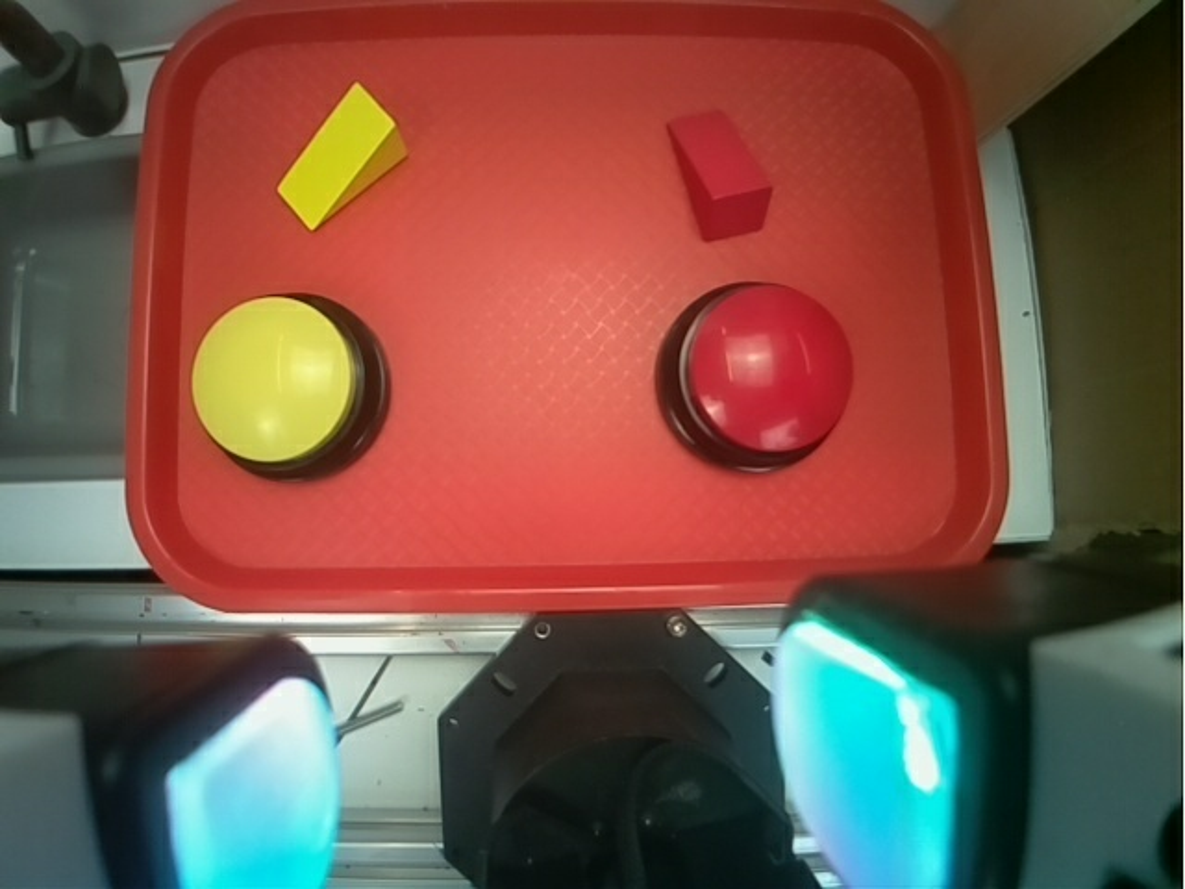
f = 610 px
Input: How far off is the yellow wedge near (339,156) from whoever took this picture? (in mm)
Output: About 284 millimeters.
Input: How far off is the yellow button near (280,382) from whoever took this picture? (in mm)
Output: About 260 millimeters.
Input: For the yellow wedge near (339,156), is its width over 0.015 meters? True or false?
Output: True.
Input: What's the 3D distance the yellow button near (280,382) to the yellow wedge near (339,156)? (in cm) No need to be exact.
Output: About 11 centimeters.
